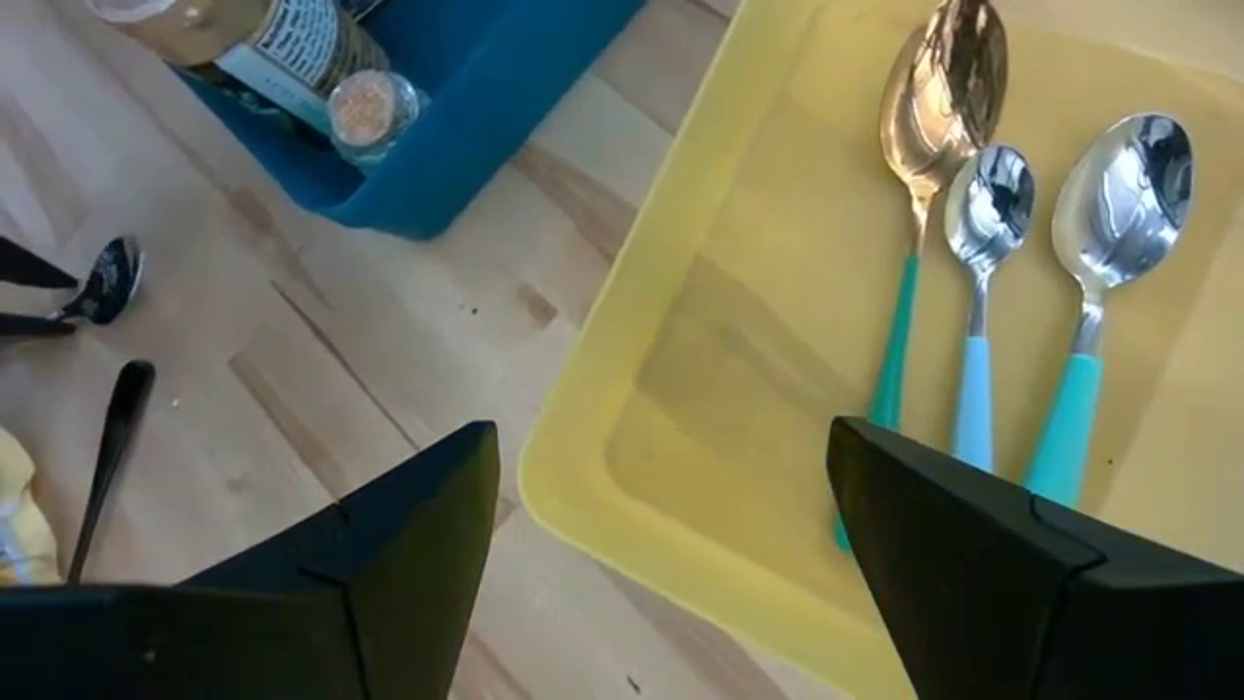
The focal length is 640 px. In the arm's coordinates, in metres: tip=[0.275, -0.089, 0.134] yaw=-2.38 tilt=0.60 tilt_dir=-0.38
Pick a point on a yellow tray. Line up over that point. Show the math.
Yellow tray: pixel (727, 352)
Spot straight below the gripper: (749, 457)
Error right in the image ≈ -0.007 m
Error up in the image ≈ 0.042 m
Image right, in the arm's axes = (cos(yaw), sin(yaw)) = (cos(-2.38), sin(-2.38)) = (-0.724, -0.690)
Image up, in the arm's axes = (-sin(yaw), cos(yaw)) = (0.690, -0.724)
Move = error right × image right + error up × image up = -0.007 × (-0.724, -0.690) + 0.042 × (0.690, -0.724) = (0.034, -0.026) m
Target = tip + move = (0.275, -0.089) + (0.034, -0.026) = (0.309, -0.115) m
Distance to move = √(0.034² + (-0.026)²) = 0.043 m
Lined up already (within 0.02 m)? 0.043 ≥ 0.02, so no
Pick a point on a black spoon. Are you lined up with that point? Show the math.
Black spoon: pixel (131, 391)
Spot straight below the gripper: (749, 457)
Error right in the image ≈ -0.301 m
Error up in the image ≈ 0.032 m
Image right, in the arm's axes = (cos(yaw), sin(yaw)) = (cos(-2.38), sin(-2.38)) = (-0.724, -0.690)
Image up, in the arm's axes = (-sin(yaw), cos(yaw)) = (0.690, -0.724)
Move = error right × image right + error up × image up = -0.301 × (-0.724, -0.690) + 0.032 × (0.690, -0.724) = (0.240, 0.185) m
Target = tip + move = (0.275, -0.089) + (0.240, 0.185) = (0.515, 0.096) m
Distance to move = √(0.240² + 0.185²) = 0.303 m
Lined up (within 0.02 m)? 0.303 ≥ 0.02, so no
